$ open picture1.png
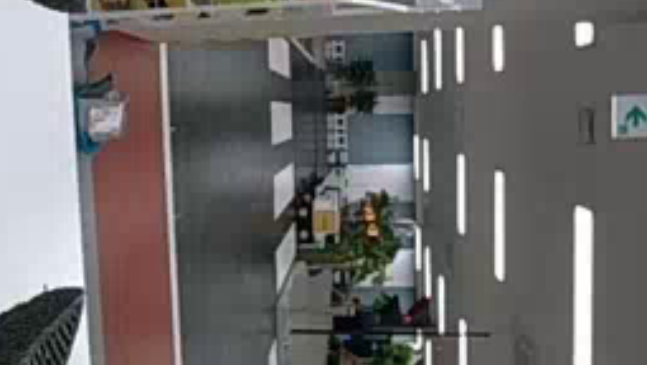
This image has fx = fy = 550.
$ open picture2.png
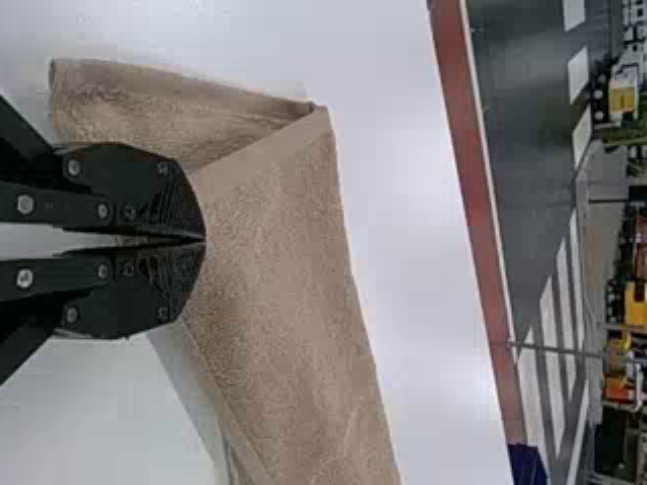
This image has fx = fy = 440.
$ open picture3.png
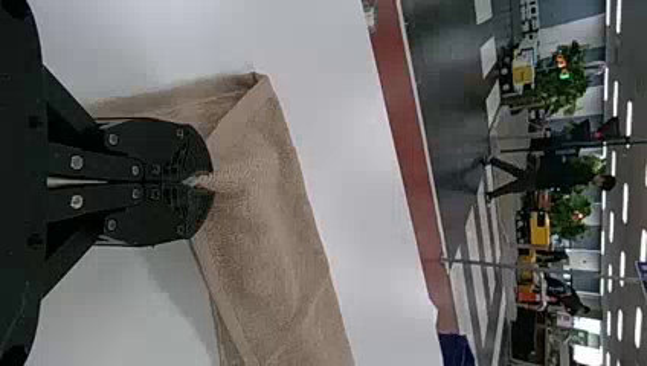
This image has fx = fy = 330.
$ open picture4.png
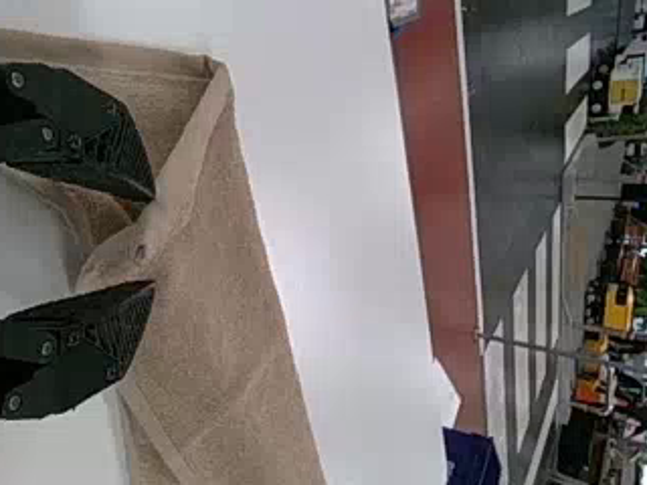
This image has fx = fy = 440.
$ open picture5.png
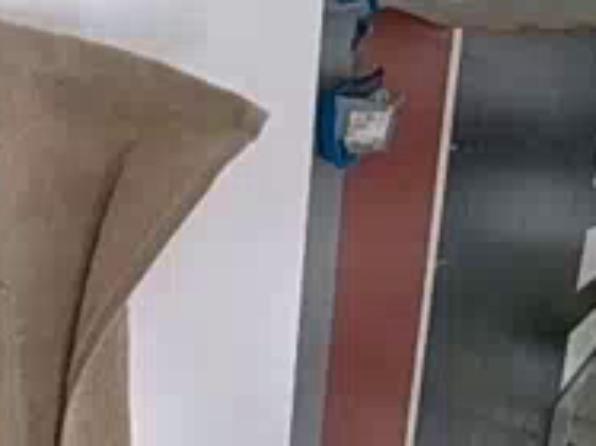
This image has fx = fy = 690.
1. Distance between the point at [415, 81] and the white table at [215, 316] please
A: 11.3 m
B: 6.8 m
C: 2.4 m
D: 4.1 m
C
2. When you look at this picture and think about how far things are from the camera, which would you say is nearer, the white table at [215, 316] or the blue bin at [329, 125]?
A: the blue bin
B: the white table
B
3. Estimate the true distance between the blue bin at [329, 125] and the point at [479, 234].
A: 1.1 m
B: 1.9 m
B
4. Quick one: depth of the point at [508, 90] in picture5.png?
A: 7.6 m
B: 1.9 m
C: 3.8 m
C
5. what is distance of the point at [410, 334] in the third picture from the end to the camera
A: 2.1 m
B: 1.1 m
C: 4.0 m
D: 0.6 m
D
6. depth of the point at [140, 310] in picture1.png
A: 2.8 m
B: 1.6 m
A
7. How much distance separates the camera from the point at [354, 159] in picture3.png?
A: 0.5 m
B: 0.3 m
A
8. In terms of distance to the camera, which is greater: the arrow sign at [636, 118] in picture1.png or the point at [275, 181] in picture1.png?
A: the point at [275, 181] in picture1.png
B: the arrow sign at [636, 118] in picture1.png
A
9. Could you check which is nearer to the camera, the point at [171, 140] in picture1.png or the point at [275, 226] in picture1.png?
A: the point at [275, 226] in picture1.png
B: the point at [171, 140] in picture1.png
B
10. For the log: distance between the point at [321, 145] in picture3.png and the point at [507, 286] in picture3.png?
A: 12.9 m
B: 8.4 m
B
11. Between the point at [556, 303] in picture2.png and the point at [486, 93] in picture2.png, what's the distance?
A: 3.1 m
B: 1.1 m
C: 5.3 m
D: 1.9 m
A
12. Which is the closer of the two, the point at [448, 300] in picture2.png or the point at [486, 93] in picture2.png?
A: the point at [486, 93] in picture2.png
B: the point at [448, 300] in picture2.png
B
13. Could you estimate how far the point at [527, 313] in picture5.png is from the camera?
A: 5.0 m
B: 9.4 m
A
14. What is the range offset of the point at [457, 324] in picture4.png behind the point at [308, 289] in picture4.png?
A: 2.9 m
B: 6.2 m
A
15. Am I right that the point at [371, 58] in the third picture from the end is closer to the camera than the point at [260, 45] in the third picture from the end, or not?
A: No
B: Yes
A
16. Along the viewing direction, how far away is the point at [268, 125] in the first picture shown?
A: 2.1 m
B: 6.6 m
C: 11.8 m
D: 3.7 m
B
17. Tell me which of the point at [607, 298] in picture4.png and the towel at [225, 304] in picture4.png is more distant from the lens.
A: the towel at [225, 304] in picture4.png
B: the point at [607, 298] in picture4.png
B
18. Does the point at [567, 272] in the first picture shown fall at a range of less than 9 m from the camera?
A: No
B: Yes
B
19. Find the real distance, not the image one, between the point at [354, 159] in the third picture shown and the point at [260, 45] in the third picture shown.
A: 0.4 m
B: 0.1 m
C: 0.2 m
C
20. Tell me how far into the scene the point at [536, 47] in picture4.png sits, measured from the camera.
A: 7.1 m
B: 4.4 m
B
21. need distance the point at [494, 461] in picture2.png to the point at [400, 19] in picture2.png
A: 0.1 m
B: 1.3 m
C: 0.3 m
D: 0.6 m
D
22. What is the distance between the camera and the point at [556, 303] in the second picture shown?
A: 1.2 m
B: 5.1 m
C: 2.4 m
B
